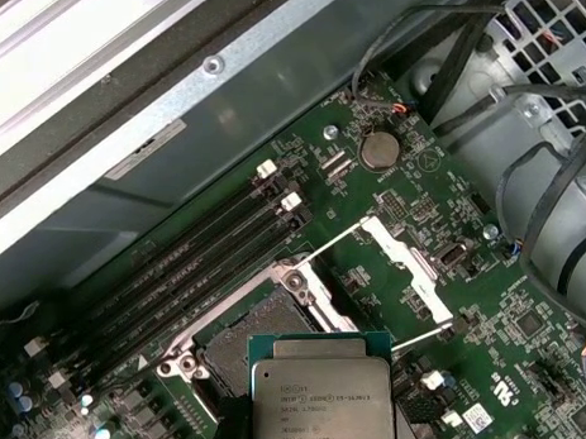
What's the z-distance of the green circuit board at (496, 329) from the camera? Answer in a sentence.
The depth is 0.266 metres.
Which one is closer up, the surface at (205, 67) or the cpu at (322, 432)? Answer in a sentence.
The surface at (205, 67) is closest.
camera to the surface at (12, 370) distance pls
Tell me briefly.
Close to 0.266 metres.
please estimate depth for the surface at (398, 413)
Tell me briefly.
About 0.140 metres.
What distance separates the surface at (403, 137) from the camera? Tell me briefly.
0.270 metres, roughly.
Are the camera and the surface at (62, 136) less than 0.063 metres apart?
no
